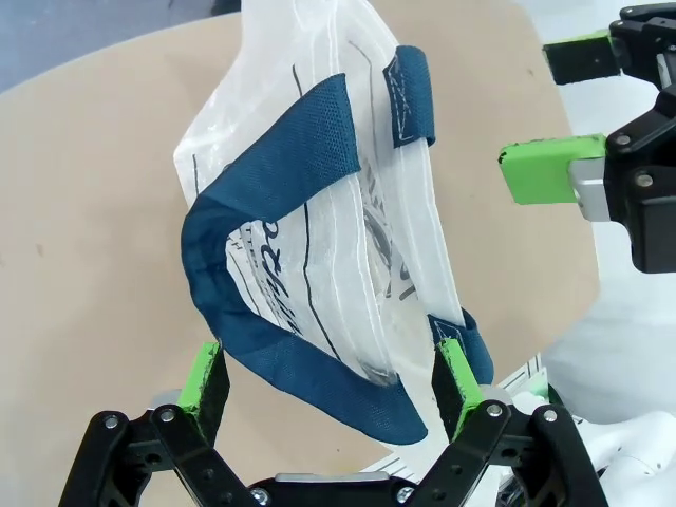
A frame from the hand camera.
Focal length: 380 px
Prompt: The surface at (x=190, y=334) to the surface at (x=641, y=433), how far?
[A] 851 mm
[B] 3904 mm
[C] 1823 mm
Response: A

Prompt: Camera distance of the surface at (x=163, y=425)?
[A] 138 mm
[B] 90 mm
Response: B

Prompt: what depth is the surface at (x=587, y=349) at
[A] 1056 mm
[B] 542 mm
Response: A

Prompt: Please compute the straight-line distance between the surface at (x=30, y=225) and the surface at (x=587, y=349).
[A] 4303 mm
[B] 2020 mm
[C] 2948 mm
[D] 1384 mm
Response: D

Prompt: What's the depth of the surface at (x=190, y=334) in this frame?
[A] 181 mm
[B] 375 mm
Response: B

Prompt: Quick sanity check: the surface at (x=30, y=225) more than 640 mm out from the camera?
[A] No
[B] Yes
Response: A

